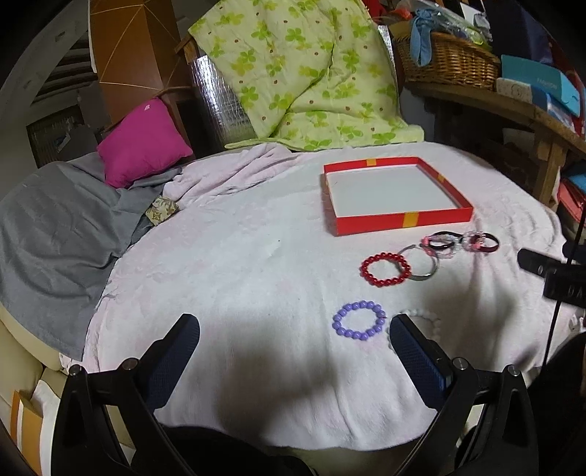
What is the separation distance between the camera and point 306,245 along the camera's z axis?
371 millimetres

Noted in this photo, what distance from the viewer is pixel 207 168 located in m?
0.703

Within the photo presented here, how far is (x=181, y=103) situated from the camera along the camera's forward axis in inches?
32.17

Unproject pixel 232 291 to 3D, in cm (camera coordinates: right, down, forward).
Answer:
(-9.0, 6.0, 32.6)

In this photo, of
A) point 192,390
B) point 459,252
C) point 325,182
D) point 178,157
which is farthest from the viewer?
point 178,157

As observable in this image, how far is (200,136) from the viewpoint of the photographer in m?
0.988

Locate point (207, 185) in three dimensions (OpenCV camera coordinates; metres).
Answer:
(-0.278, -0.214, 0.671)

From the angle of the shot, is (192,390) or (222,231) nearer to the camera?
(192,390)

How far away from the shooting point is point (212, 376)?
233mm

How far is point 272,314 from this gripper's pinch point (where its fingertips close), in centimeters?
16.2

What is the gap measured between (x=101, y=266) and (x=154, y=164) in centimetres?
44.3

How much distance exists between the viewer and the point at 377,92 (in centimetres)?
79.4

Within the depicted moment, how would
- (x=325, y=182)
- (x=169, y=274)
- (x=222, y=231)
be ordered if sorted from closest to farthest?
1. (x=169, y=274)
2. (x=222, y=231)
3. (x=325, y=182)

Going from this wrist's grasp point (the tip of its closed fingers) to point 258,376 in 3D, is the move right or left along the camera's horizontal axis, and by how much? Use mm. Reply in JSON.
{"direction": "left", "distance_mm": 39}

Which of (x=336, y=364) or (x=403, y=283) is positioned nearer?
(x=336, y=364)

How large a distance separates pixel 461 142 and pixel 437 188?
0.851 metres

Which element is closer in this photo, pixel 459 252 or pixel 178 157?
pixel 459 252

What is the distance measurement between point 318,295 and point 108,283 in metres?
0.539

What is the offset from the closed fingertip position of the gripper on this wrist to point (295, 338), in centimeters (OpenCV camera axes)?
(0.3, 6.8, 12.2)

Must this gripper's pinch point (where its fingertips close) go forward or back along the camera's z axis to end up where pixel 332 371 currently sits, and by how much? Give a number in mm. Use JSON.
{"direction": "forward", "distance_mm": 84}

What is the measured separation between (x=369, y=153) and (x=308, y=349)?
0.634 metres

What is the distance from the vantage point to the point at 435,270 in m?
0.266

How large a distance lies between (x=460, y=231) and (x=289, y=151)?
647 mm

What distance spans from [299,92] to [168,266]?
0.896 meters

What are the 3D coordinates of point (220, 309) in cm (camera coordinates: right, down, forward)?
(-10.4, 8.4, 30.6)

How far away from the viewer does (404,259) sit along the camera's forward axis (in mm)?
294

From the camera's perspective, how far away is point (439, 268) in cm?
26.6
